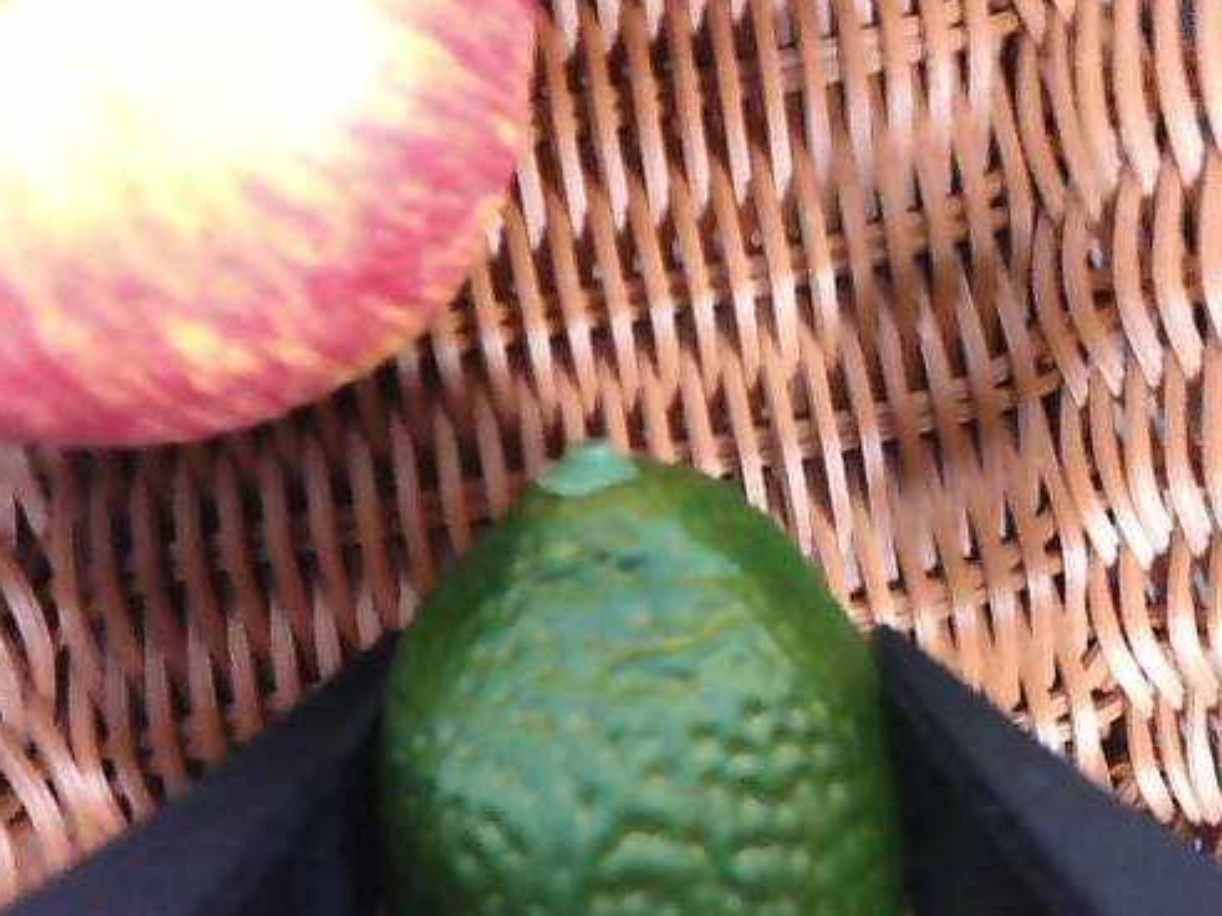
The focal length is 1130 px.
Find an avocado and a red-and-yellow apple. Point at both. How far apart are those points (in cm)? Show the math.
Avocado: pixel (638, 765), depth ≈ 8.3 cm
Red-and-yellow apple: pixel (130, 118), depth ≈ 7.4 cm
Offset in the image plane ≈ 5.6 cm
Depth offset = 8.3 − 7.4 = 0.9 cm
Distance = √(offset in the image plane² + depth offset²) = √(5.6² + 0.9²) = 5.7 cm
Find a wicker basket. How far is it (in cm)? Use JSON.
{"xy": [1024, 289], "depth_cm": 14.7}
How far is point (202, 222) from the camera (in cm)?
7.7
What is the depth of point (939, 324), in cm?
14.7
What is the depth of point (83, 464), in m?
0.140
